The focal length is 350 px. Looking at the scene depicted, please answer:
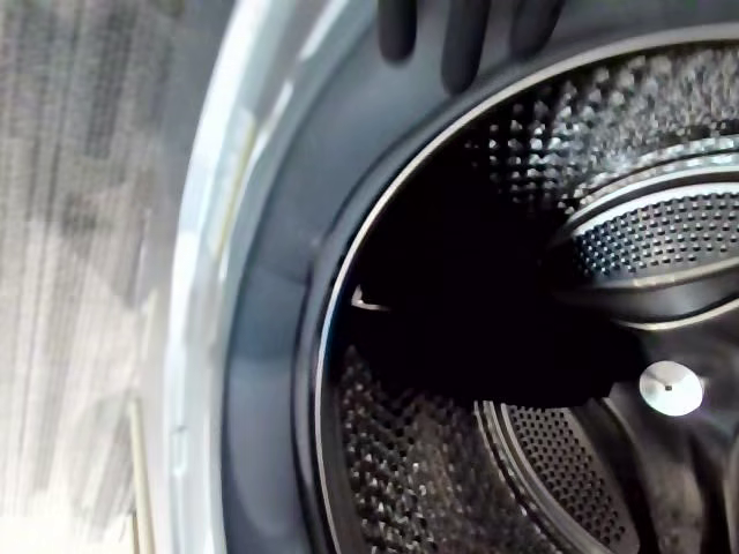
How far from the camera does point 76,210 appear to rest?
0.422 ft

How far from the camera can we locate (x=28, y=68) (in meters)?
0.104

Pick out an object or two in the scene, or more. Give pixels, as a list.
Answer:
- drum (555, 345)

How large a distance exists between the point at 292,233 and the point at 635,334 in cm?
14.7

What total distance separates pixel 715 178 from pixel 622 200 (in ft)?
0.074

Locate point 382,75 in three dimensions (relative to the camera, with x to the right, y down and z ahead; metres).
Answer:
(0.001, -0.059, 0.098)

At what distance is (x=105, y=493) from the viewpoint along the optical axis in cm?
17.8

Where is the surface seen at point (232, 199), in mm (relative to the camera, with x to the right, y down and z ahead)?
(-36, -21, 85)

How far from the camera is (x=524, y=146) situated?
9.8 cm

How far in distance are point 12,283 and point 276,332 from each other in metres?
0.101

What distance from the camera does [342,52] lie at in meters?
0.087

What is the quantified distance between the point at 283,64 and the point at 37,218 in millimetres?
114

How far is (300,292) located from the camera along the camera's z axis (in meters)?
0.126

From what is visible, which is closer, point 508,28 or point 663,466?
point 508,28

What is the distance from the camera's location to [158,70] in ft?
0.380

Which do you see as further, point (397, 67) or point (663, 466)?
point (663, 466)

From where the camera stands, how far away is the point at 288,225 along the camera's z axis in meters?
0.117

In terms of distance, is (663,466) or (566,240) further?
(663,466)
